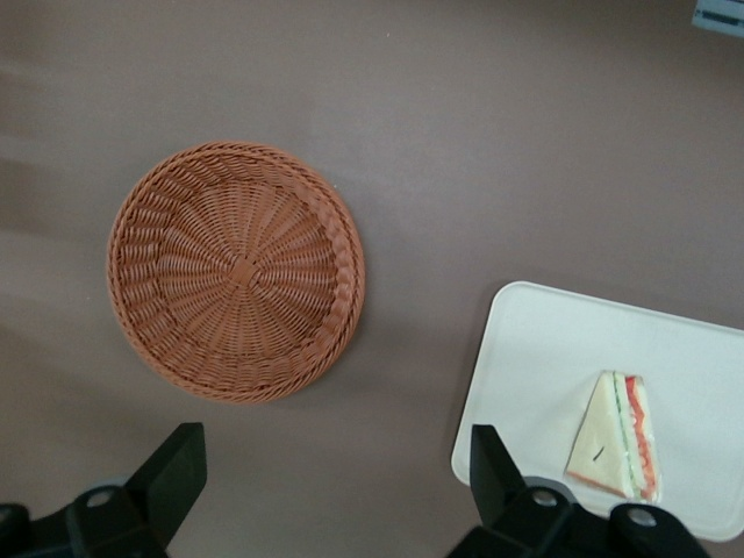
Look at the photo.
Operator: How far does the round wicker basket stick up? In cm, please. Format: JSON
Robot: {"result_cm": 6.0}
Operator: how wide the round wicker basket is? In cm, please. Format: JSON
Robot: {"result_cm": 28.9}
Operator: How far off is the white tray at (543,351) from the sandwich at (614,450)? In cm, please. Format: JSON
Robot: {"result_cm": 14.1}
